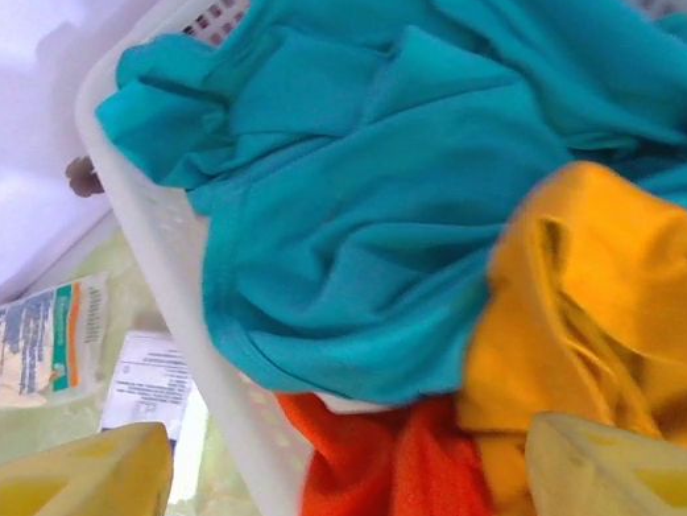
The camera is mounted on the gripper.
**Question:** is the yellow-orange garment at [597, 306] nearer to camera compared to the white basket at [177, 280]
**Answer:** yes

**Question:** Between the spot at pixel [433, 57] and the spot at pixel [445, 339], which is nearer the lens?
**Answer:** spot at pixel [445, 339]

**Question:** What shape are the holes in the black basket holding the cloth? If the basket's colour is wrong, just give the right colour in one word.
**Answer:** White

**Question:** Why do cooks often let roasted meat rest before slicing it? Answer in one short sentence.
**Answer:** Resting helps the meat keep more of its juices when it is cut.

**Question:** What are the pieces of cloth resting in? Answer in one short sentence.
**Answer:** They are in a basket.

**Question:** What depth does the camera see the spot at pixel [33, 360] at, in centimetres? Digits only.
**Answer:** 37.7

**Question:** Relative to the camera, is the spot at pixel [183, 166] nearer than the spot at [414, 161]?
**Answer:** no

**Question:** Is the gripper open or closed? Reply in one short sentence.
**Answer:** The gripper is open, with its two fingers wide apart.

